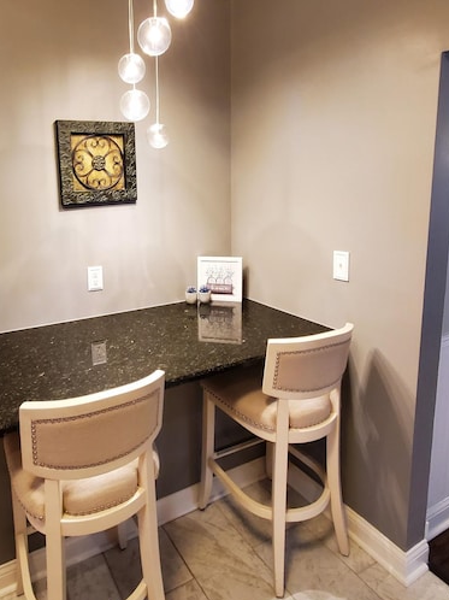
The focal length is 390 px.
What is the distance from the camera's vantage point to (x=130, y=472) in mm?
1268

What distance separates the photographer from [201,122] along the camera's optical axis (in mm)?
2021

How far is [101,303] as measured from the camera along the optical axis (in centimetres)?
191

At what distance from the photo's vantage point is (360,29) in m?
1.50

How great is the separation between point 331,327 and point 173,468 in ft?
3.38

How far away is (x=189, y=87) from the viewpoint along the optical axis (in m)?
1.93

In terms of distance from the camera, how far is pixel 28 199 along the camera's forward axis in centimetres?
160

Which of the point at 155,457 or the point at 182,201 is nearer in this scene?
the point at 155,457

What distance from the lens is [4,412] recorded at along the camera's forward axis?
1.14m

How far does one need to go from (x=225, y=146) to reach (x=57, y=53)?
0.99 meters

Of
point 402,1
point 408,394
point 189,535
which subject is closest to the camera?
point 402,1

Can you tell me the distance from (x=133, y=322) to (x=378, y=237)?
113 centimetres

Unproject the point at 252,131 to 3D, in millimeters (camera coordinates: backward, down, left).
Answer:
(-2045, -919, -135)

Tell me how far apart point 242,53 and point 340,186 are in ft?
3.14

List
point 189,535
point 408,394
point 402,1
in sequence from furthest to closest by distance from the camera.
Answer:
1. point 189,535
2. point 408,394
3. point 402,1

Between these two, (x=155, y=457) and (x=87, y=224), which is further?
(x=87, y=224)

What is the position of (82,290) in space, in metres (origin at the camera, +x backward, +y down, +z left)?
(-1.84, -0.06, 0.71)

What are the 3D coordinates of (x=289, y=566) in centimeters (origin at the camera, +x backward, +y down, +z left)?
(-189, 108, -24)

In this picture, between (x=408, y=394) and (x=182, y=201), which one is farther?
(x=182, y=201)

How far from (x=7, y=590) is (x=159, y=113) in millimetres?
2166

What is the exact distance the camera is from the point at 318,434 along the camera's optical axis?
1.69 meters

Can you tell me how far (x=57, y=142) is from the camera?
160 cm

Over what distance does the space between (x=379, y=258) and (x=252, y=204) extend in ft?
2.50
